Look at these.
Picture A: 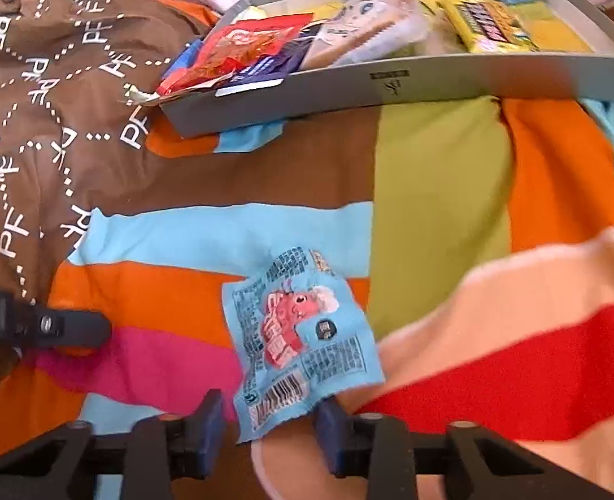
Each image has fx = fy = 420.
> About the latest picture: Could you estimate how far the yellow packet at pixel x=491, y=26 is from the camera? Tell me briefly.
It's 23.9 cm away.
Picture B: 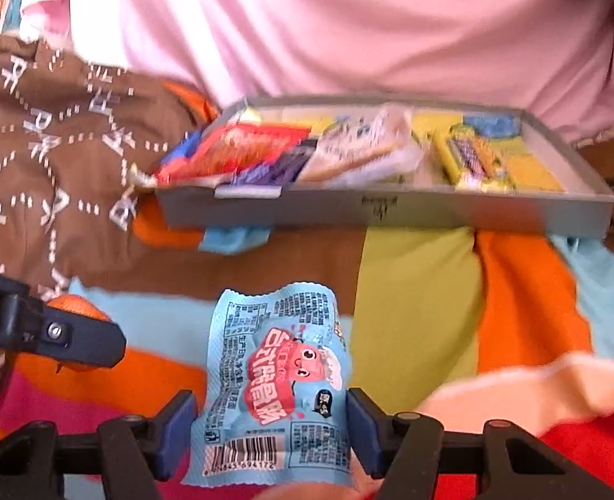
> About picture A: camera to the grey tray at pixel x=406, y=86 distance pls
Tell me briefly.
Estimated at 24.5 cm.
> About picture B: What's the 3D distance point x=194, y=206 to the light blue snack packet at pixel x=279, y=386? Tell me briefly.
Estimated: 20.9 cm.
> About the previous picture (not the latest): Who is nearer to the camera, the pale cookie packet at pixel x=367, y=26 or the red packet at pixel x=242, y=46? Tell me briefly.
The pale cookie packet is closer.
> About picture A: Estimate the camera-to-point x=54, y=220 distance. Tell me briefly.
I'd say 26.2 cm.
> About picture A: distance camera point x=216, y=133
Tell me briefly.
I'd say 30.9 cm.
